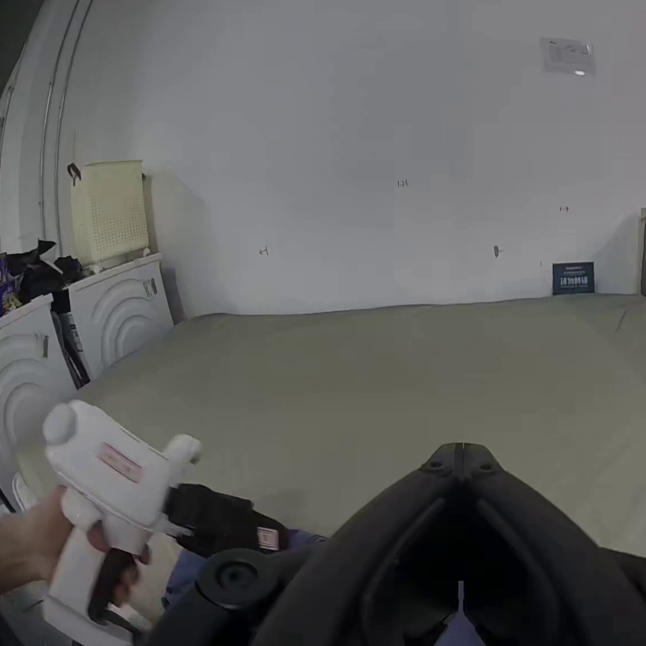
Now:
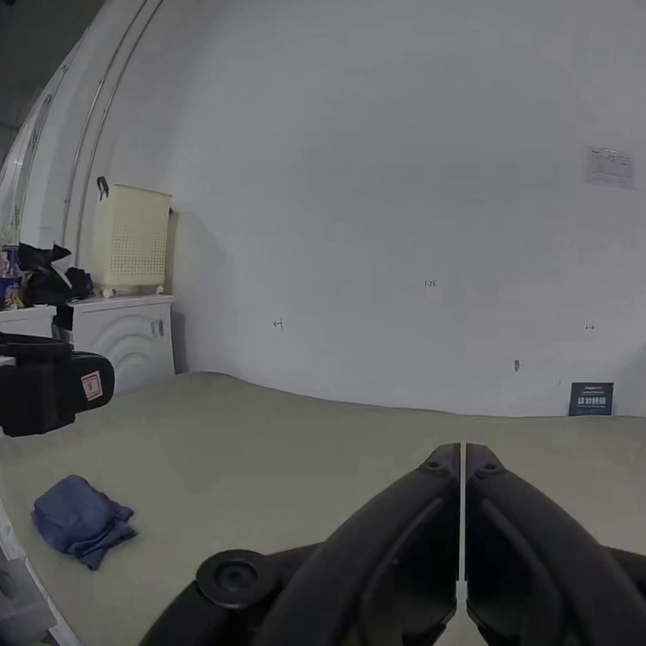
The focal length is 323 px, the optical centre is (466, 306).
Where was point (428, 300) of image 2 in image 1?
[402, 199]
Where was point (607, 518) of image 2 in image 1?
[590, 374]
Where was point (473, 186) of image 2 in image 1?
[432, 87]
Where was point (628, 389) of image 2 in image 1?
[609, 266]
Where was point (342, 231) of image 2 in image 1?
[311, 150]
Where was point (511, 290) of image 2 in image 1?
[482, 179]
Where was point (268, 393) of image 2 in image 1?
[264, 319]
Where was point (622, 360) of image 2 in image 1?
[600, 240]
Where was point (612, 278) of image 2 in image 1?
[580, 160]
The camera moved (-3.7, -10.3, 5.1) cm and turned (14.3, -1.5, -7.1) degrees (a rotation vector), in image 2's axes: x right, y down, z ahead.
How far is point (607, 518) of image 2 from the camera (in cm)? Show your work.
Match in image 1: (590, 374)
Lens distortion: too large to triangulate
Depth by eye: about 52.9 cm
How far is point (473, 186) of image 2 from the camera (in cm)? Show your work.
Match in image 1: (432, 87)
Lens distortion: too large to triangulate
Depth by eye: about 114.9 cm
